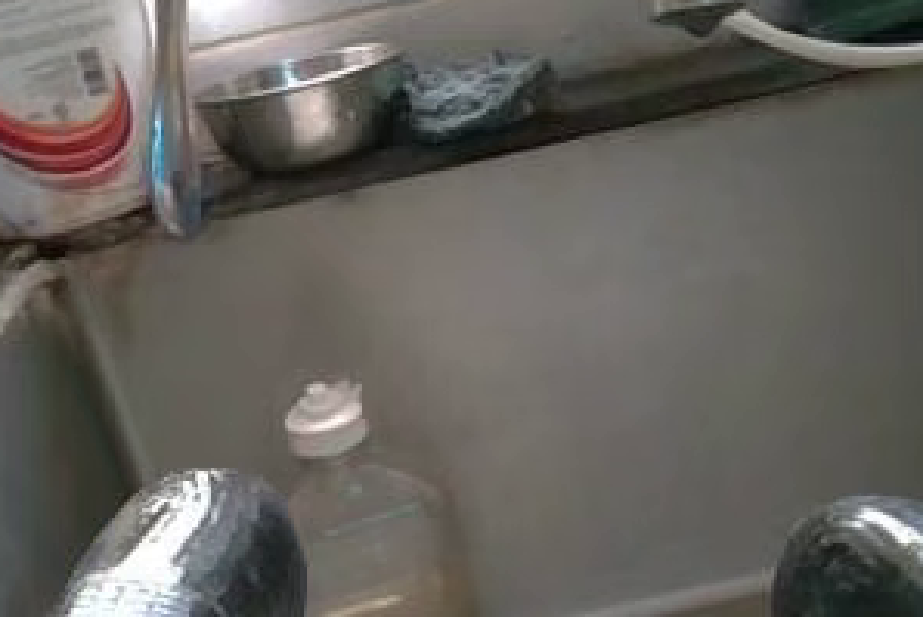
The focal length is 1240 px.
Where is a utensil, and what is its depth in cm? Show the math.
Location: (292, 113)
Opposite edges: (218, 140), (403, 79)
Size in the image = √((403 - 218)² + (140 - 79)²) = 195 px
Actual size ≈ 7.7 cm
Distance from the camera = focal length × actual size / size in the image = 1240 × 7.7 / 195 = 49.0 cm
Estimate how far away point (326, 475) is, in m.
0.458
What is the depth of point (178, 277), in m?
0.497
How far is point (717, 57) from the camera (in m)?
0.485
